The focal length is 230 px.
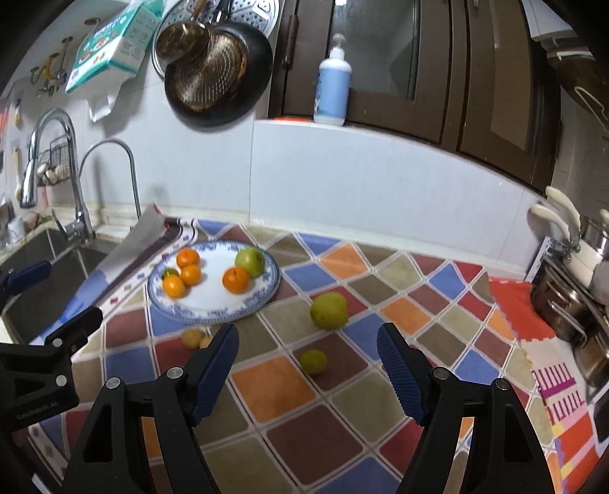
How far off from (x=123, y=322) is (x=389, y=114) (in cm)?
58.9

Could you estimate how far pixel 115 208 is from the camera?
48.3cm

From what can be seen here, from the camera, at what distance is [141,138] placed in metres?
0.39

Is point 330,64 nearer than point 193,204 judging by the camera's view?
Yes

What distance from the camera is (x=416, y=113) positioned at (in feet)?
1.22

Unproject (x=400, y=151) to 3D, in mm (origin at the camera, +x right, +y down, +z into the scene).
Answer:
(165, -195, 362)

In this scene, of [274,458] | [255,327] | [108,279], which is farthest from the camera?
[108,279]

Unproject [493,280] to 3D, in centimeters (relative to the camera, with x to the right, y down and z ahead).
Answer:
(44.8, 4.6, 43.5)

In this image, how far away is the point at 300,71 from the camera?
0.36 metres

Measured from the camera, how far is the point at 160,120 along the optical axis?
364 millimetres

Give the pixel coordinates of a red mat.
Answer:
(533, 331)

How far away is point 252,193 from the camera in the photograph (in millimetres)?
439

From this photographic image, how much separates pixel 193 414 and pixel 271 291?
28.1 cm

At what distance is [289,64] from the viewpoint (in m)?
0.35

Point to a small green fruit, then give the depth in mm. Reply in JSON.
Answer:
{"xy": [313, 362], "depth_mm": 232}

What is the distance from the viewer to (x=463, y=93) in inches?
12.60

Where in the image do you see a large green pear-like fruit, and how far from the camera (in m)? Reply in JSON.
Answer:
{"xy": [328, 311], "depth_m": 0.280}

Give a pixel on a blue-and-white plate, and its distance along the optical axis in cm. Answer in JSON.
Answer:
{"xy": [267, 289], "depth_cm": 33.9}

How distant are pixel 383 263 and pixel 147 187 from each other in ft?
1.84

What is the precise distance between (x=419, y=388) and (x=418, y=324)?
0.967ft

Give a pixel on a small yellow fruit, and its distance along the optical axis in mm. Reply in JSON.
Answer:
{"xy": [192, 338], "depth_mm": 234}

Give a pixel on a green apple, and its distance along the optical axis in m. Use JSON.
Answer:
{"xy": [250, 261], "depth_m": 0.352}
